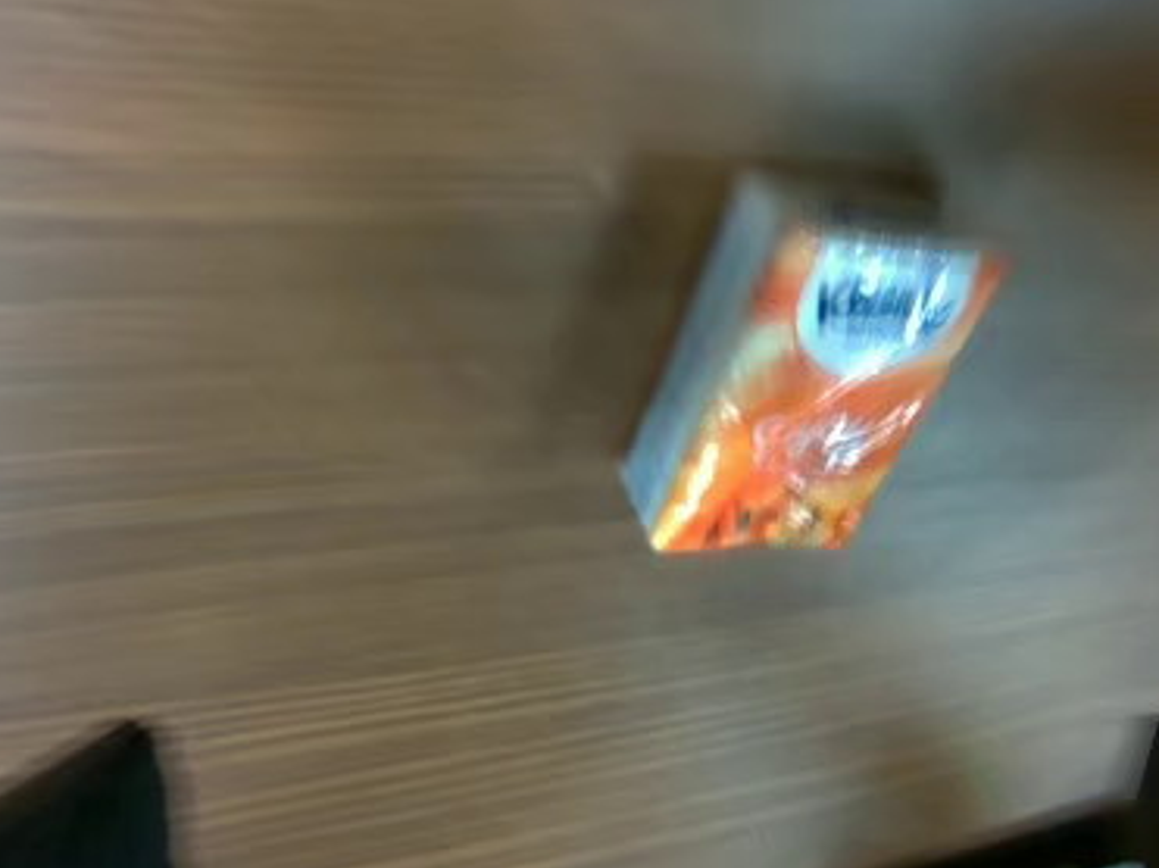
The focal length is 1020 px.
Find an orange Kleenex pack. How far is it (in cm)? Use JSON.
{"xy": [841, 301], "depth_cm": 17.5}
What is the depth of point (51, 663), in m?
0.203
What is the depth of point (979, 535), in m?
0.295
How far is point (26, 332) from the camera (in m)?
0.156
